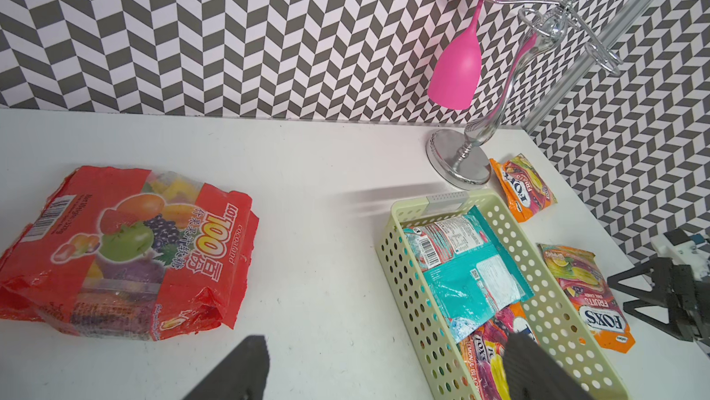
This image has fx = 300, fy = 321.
With pixel x increasing to the right, is the image centre's x minus the red bag located at (130, 261)'s x-coordinate negative or positive?
A. negative
B. positive
=> B.
Should a rope on the red bag located at (130, 261) be pulled rightwards to centre it in the frame?
A. no
B. yes
=> B.
